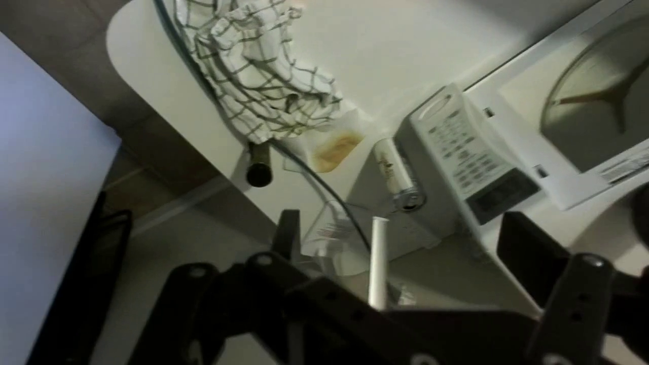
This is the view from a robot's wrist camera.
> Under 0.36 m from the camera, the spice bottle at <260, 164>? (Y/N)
N
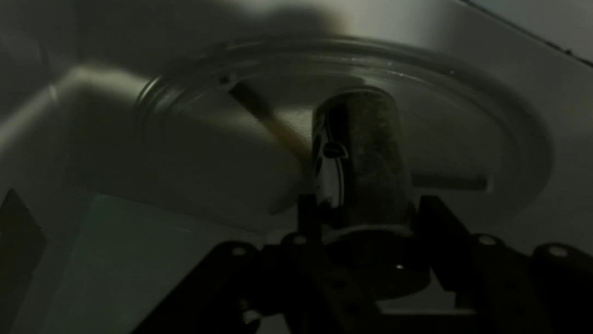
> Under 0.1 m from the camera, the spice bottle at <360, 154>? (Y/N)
N
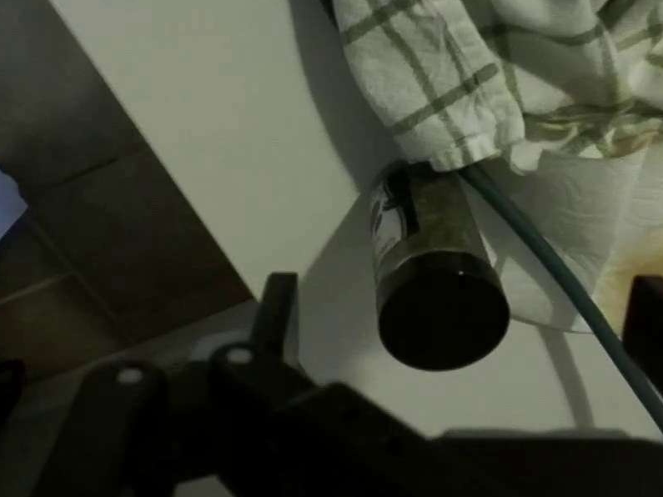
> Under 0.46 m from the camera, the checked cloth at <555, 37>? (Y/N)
Y
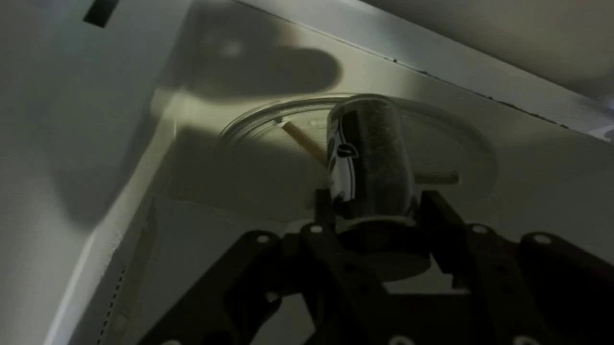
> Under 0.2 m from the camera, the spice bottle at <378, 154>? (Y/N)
Y
